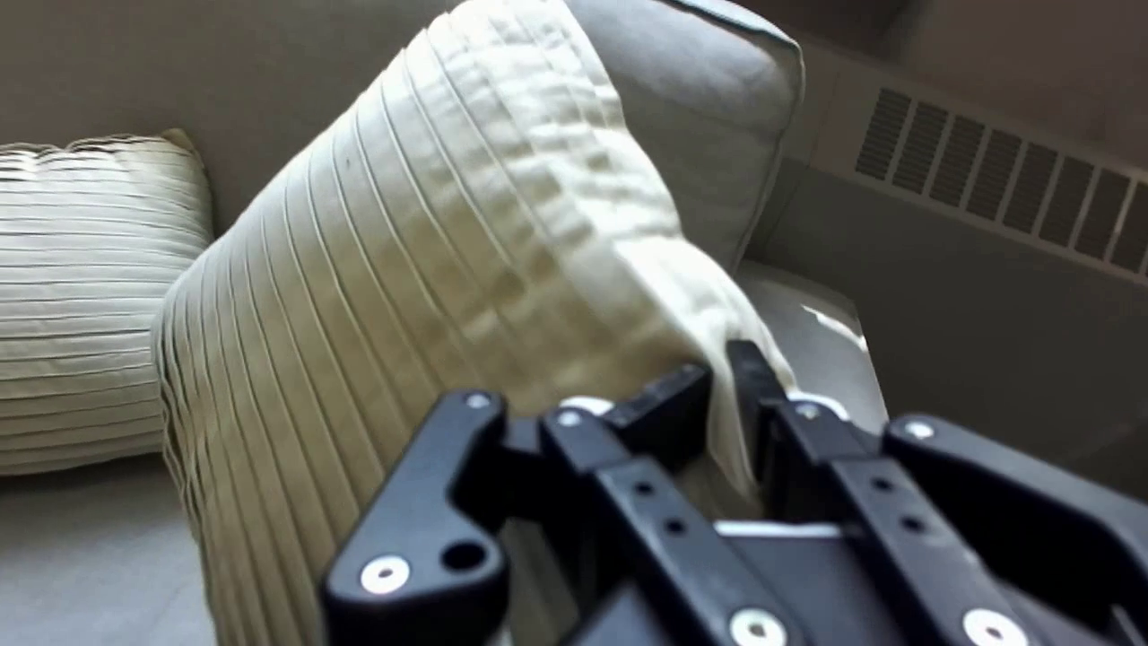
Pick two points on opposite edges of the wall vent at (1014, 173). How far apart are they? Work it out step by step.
Physical size: about 10.7 cm
Endpoints: (997, 223), (1027, 140)
Size in pixels = sqrt((1027 - 997)^2 + (223 - 140)^2) = 88 px
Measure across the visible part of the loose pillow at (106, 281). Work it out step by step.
Physical size: about 26.5 cm
Endpoints: (106, 136), (106, 460)
Size in pixels = 460 - 136 = 324 px
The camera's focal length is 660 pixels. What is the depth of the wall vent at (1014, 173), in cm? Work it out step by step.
Distance from the camera = focal length * physical size / size in pixels = 660 * 10.7 / 88 = 80.2 cm
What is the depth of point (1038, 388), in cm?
97.3
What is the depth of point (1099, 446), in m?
1.02
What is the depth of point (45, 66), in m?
0.57
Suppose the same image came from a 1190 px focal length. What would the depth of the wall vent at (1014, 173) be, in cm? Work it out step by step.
Distance from the camera = focal length * physical size / size in pixels = 1190 * 10.7 / 88 = 144.7 cm
